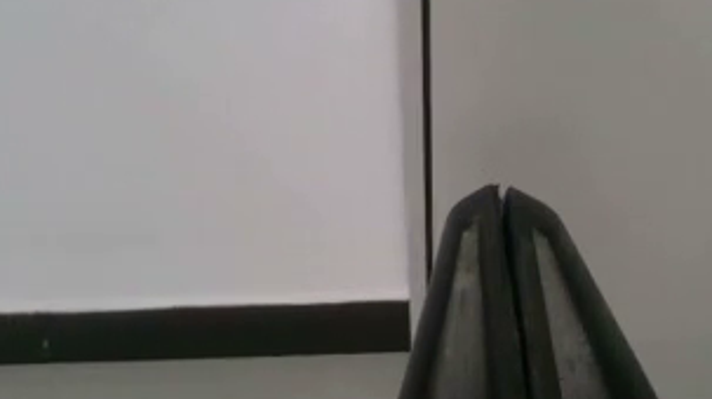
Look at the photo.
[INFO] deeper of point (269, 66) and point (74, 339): point (74, 339)
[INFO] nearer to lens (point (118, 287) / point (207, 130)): point (207, 130)
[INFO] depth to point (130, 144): 64 centimeters
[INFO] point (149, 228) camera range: 69 centimeters
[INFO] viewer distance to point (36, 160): 65 centimeters
